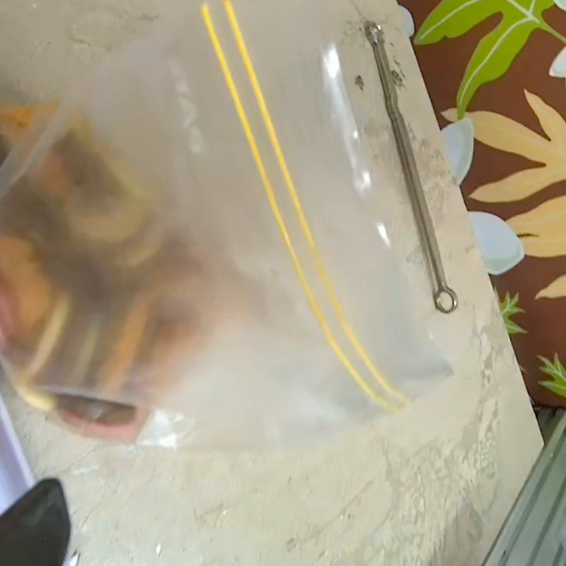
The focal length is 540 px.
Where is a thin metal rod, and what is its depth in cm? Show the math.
Pixel: (445, 298)
Opposite edges: (373, 22), (448, 312)
Apparent span = sqrt((448 - 373)^2 + (312 - 22)^2) = 300 px
Actual span ≈ 24.8 cm
Depth = focal length * actual span / apparent span = 540 * 24.8 / 300 = 44.6 cm
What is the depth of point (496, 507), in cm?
45.6
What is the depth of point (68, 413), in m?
0.199
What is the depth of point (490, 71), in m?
0.563
